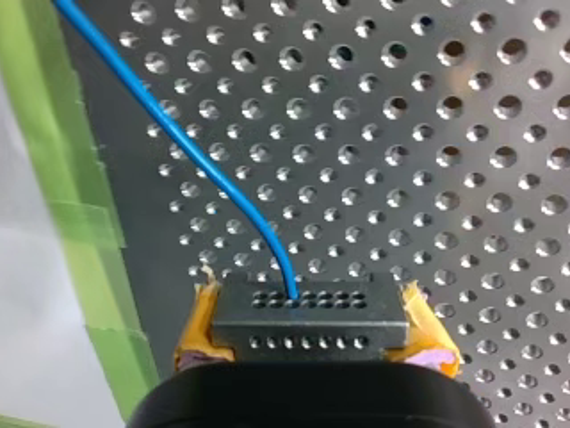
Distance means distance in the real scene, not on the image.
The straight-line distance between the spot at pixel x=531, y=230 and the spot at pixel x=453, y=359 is one hundred twenty-seven millimetres.
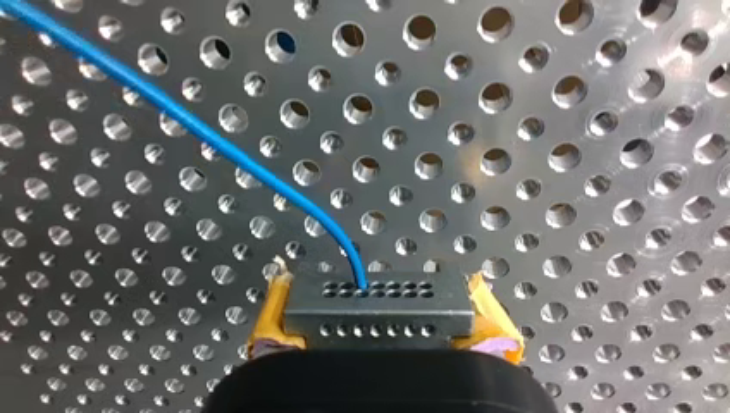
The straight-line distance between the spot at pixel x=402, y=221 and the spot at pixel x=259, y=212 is fifty millimetres.
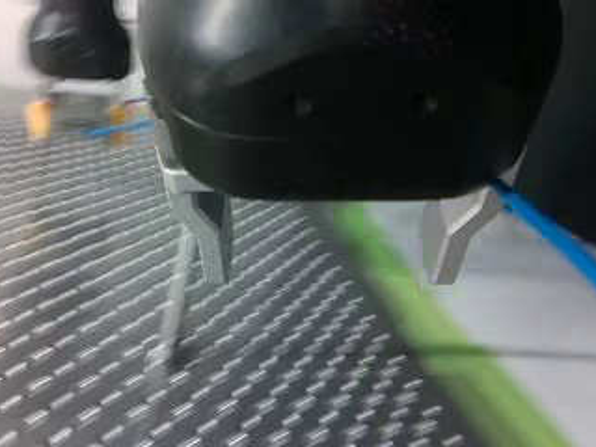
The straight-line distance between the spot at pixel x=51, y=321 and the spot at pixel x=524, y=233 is five hundred six millimetres.
